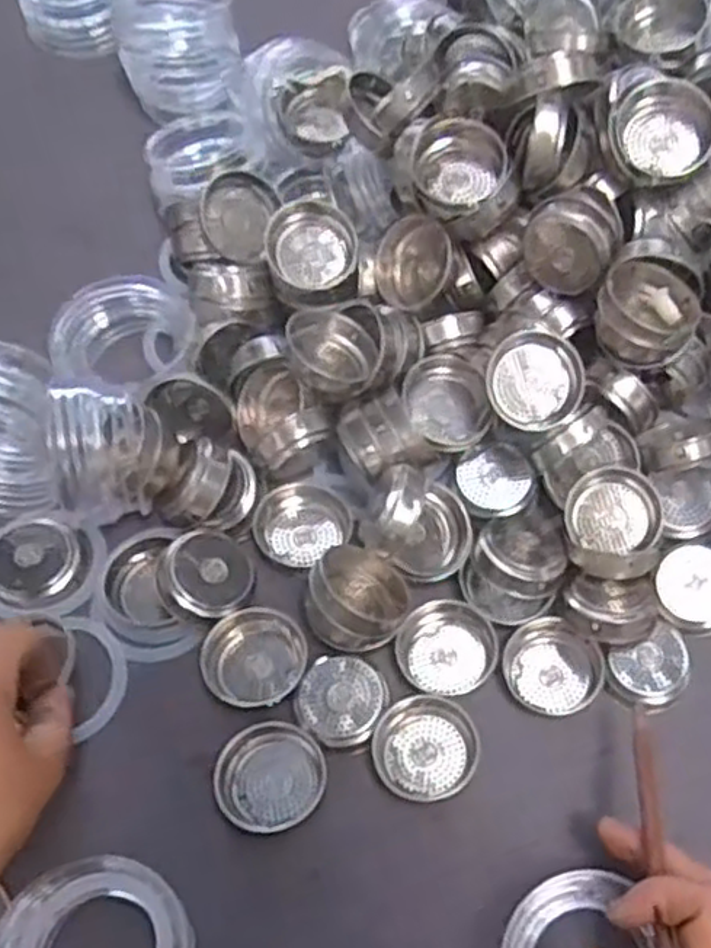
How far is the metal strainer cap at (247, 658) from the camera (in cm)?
40.8
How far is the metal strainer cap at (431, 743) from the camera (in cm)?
39.2
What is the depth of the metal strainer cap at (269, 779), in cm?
38.5
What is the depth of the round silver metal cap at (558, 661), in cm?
41.2
